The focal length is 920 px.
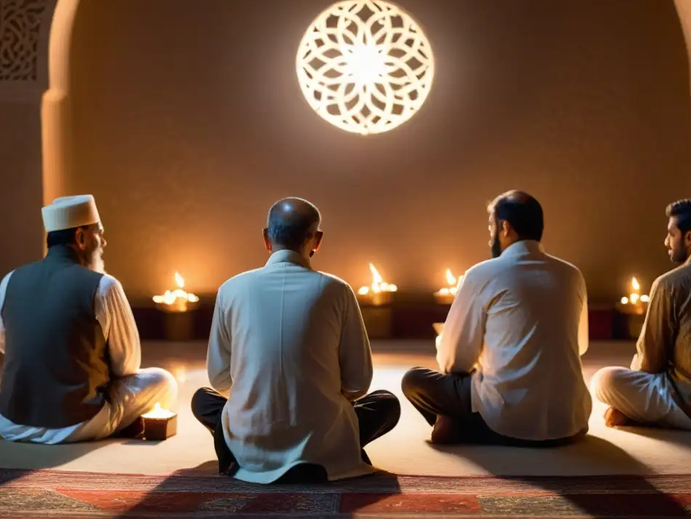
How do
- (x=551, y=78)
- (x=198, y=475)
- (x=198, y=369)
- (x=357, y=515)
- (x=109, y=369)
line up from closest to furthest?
(x=357, y=515)
(x=198, y=475)
(x=109, y=369)
(x=198, y=369)
(x=551, y=78)

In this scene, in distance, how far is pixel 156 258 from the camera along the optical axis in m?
7.35

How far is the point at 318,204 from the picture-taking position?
7324mm

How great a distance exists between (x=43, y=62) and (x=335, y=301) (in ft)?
14.2

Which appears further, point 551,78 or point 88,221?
point 551,78

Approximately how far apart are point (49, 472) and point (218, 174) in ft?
14.1

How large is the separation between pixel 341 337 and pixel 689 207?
5.45 feet

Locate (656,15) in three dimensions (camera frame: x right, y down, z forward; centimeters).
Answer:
(238, -187, 706)

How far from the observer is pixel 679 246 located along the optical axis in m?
3.85

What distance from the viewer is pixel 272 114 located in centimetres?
725

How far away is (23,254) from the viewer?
6.66 metres

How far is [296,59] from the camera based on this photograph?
7.19m

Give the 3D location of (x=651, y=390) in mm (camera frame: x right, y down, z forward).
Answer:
(1283, 550, 3870)

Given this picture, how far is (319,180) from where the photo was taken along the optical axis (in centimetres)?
728

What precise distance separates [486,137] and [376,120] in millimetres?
875

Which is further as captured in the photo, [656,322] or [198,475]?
[656,322]

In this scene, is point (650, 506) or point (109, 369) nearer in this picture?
point (650, 506)

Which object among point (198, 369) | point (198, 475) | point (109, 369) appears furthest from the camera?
point (198, 369)

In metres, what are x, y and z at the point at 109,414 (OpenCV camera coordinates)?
(-0.95, 0.62, 3.71)

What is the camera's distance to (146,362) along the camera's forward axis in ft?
19.2

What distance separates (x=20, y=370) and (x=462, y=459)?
172 centimetres

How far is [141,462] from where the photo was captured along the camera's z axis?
341cm

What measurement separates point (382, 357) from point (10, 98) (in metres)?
3.21
